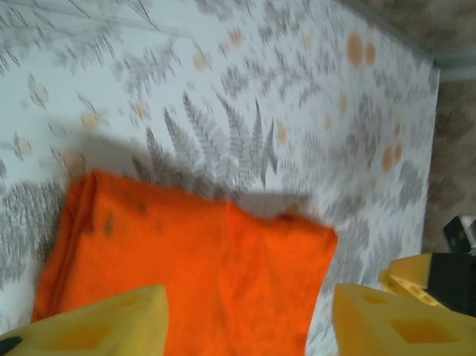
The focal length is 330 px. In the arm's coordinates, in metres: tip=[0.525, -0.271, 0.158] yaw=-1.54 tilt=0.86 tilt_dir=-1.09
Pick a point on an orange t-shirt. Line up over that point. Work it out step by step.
Orange t-shirt: pixel (200, 280)
Where the gripper would land: (105, 234)
Offset right in the image ~ 0.065 m
Offset up in the image ~ -0.048 m
Image right, in the arm's axes = (cos(yaw), sin(yaw)) = (cos(-1.54), sin(-1.54)) = (0.031, -1.000)
Image up, in the arm's axes = (-sin(yaw), cos(yaw)) = (1.000, 0.031)
Move = offset right * image right + offset up * image up = 0.065 * (0.031, -1.000) + (-0.048) * (1.000, 0.031) = (-0.046, -0.066) m
Target = tip + move = (0.525, -0.271) + (-0.046, -0.066) = (0.479, -0.337) m
Distance to move = sqrt((-0.046)**2 + (-0.066)**2) = 0.080 m
Lined up already (within 0.02 m)? 0.080 >= 0.02, so no
